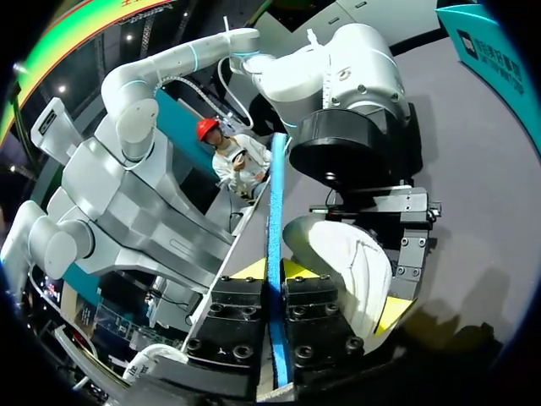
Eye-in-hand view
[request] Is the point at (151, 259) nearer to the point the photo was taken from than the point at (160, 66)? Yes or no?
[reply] No
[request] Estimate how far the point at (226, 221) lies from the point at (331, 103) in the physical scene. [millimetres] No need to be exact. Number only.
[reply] 1081
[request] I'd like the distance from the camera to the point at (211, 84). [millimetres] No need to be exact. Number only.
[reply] 2869
